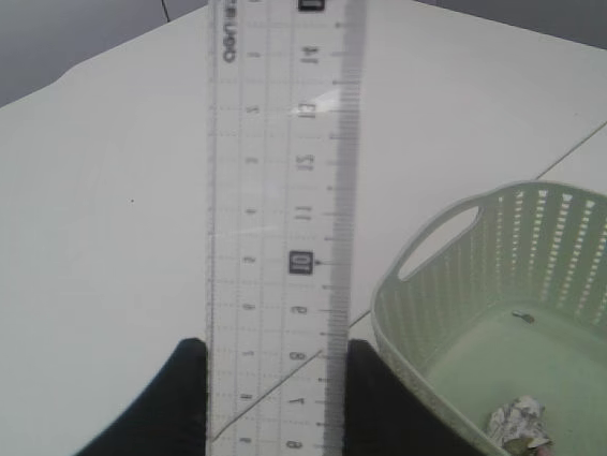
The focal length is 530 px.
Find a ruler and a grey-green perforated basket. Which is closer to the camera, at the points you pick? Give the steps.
Ruler: pixel (283, 56), depth ≈ 10.7 cm
Grey-green perforated basket: pixel (529, 256), depth ≈ 33.0 cm
Compare the depths: 10.7 < 33.0
Closer to the camera: ruler
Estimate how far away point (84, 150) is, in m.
0.60
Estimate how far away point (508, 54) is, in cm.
58.7
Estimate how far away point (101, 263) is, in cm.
45.8
